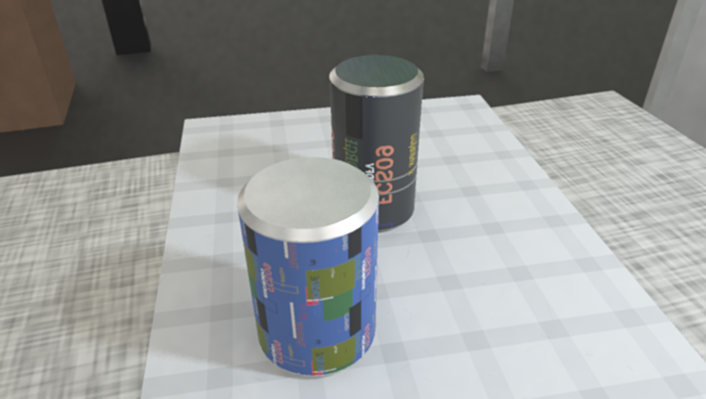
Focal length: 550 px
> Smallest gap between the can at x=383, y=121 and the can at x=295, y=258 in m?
0.066 meters
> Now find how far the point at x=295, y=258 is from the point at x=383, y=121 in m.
0.142 meters
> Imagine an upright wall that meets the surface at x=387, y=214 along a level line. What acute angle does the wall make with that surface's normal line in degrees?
90°
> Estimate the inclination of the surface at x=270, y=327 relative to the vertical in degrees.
0°
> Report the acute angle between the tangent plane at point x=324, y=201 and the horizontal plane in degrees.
0°
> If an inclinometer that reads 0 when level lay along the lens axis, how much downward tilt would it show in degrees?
36°
